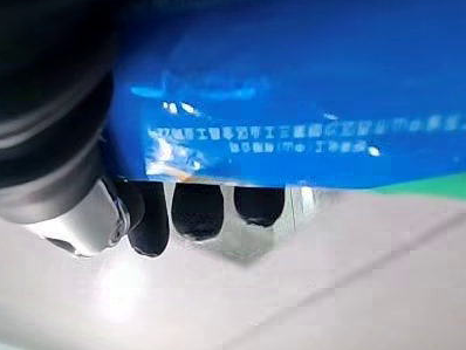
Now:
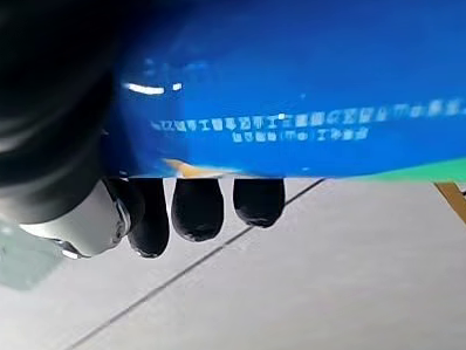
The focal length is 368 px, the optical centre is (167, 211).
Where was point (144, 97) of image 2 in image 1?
moved
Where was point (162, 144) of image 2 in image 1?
moved
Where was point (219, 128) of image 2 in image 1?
moved
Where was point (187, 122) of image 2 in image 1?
moved
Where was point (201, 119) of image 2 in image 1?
moved
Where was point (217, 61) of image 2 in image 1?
moved
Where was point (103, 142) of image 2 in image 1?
on the gripper
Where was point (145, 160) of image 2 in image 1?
on the gripper
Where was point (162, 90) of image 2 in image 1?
moved
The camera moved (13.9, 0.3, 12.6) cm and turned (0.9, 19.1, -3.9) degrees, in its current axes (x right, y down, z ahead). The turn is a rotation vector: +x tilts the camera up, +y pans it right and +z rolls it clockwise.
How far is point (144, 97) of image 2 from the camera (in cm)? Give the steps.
In image 1: it moved, so can't triangulate
Estimated depth ≈ 9.0 cm
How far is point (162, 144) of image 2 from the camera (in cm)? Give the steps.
In image 1: it moved, so can't triangulate
Estimated depth ≈ 9.9 cm
